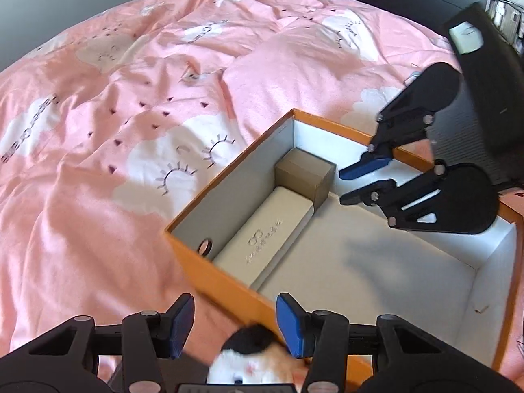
What's the tan box at column 300, row 172's width, in centimetres?
=> 7
What's nearer the camera in this picture, the tan box at column 300, row 172 or the plush dog?
=> plush dog
How far is the plush dog at column 253, row 355 from the pink duvet at column 45, row 190, in centimetres?
=> 36
What's the distance from my viewpoint to the pink duvet, in centimetres?
=> 38
